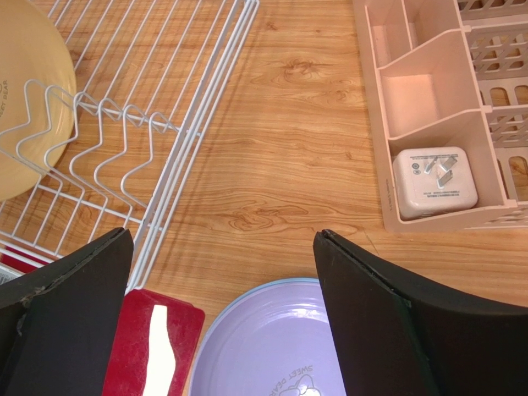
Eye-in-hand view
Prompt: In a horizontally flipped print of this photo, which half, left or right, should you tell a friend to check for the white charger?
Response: left

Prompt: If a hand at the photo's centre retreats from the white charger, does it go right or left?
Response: left

